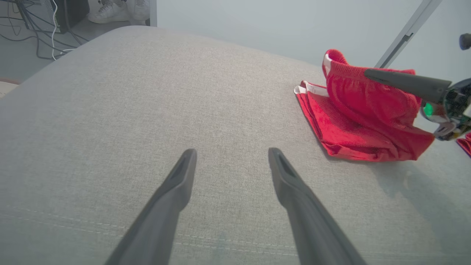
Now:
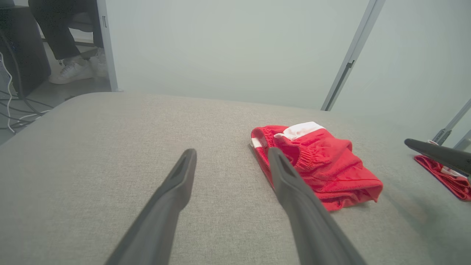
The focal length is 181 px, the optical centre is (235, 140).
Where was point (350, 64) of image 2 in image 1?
[407, 36]
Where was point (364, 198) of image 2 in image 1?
[404, 156]
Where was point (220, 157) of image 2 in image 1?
[265, 96]
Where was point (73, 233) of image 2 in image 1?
[136, 130]
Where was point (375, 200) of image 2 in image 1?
[415, 159]
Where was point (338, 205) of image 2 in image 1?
[375, 158]
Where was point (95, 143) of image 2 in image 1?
[149, 64]
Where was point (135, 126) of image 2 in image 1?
[184, 56]
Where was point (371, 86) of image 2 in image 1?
[423, 66]
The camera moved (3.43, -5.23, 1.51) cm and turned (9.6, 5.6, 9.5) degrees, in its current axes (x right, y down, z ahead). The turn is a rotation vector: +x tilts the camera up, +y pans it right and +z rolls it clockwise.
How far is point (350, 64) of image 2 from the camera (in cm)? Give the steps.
Match in image 1: (407, 36)
Lens distortion: too large to triangulate
Depth by eye ~ 78.0 cm
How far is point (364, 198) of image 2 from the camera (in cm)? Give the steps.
Match in image 1: (404, 156)
Lens distortion: too large to triangulate
Depth by eye ~ 24.8 cm
